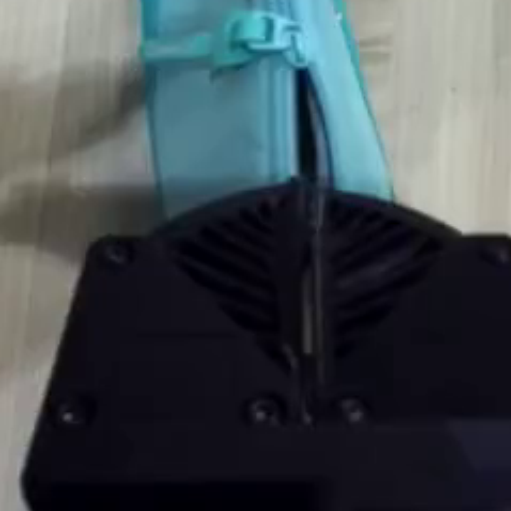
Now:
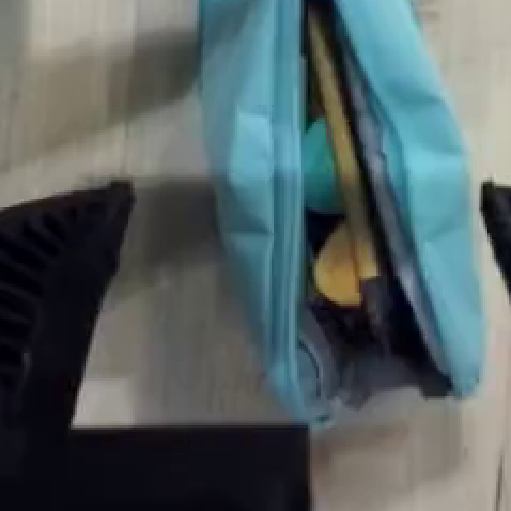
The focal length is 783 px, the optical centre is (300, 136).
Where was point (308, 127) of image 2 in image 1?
moved
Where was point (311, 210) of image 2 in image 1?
hidden
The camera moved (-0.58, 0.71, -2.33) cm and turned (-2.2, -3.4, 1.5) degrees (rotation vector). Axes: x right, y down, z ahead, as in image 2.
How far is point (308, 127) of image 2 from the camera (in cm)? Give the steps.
Same point in image 1: it moved, so can't triangulate
Depth by eye: about 28.8 cm
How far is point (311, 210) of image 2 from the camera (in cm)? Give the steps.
Same point in image 1: hidden, so can't triangulate
Depth by eye: about 31.5 cm
